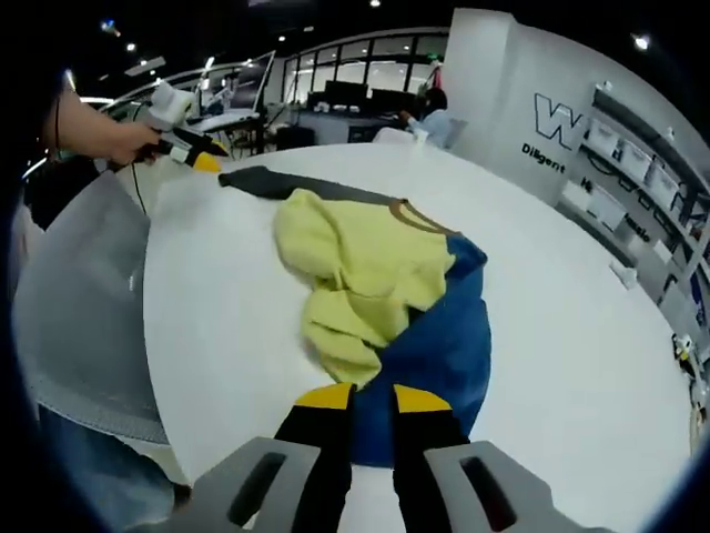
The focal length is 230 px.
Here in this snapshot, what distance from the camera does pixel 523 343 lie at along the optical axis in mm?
222

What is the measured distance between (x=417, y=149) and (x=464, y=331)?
3.098 feet

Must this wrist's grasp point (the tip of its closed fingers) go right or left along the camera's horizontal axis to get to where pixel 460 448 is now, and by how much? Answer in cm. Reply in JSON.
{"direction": "right", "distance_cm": 1.7}

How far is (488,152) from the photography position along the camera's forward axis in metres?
2.132

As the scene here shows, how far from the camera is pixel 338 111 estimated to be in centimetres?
221.6

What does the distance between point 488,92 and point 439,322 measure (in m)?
2.847

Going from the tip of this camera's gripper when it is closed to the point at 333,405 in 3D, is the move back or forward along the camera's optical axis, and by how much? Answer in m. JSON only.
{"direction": "back", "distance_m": 0.043}

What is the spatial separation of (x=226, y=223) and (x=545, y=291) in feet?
1.701

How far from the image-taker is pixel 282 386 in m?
0.163

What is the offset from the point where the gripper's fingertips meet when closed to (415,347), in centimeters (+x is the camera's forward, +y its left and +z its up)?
(4.5, -2.5, 0.2)

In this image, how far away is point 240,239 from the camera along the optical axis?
0.291 m

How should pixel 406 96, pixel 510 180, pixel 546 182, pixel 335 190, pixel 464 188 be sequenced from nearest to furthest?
pixel 335 190, pixel 464 188, pixel 546 182, pixel 510 180, pixel 406 96

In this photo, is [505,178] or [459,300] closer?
[459,300]

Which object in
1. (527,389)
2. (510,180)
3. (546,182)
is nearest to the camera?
(527,389)

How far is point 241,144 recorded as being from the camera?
129.76 inches

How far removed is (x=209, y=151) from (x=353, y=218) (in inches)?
11.95

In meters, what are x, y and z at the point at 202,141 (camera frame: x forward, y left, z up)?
(0.292, 0.298, 0.246)

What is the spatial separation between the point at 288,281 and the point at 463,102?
112.65 inches

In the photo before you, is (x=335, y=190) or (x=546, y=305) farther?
(x=335, y=190)

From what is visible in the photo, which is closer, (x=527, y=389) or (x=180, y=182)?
(x=527, y=389)

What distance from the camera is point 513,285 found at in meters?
0.297

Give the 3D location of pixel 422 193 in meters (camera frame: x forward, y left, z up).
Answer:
(0.490, -0.121, 0.186)

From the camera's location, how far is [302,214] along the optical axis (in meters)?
0.302

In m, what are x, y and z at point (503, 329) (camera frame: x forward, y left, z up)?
(0.235, -0.156, -0.059)

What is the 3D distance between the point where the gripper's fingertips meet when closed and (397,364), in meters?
0.044

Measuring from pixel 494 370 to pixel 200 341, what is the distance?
11.19 inches

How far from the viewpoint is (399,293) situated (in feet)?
0.640
